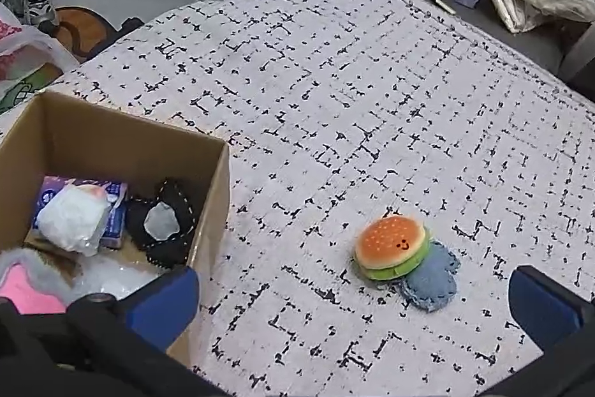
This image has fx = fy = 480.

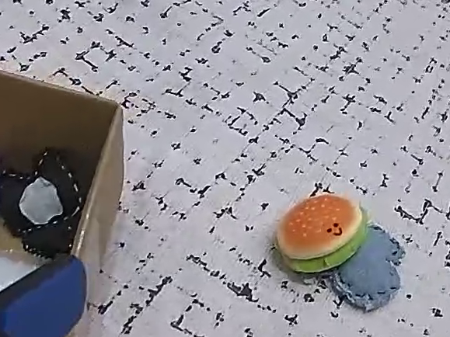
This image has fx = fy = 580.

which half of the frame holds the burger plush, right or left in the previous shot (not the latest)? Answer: Right.
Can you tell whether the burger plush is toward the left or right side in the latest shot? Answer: Right.
